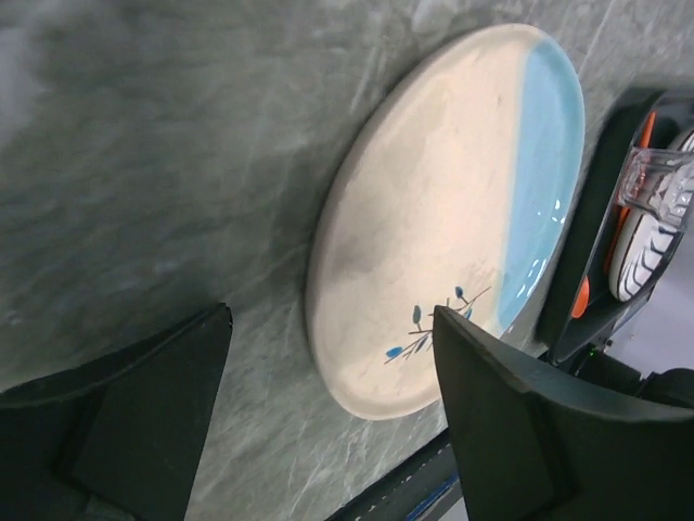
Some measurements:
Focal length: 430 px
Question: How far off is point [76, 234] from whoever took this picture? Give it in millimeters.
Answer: Roughly 112 millimeters.

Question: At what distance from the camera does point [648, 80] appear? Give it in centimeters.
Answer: I'd estimate 32.7 centimeters.

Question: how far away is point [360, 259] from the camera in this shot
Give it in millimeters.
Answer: That's 179 millimeters.

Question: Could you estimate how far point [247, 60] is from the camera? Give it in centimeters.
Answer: 12.2 centimeters, roughly.

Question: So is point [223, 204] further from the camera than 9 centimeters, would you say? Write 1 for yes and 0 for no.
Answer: 1

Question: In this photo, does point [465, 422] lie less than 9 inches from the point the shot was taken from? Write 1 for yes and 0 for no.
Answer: 1

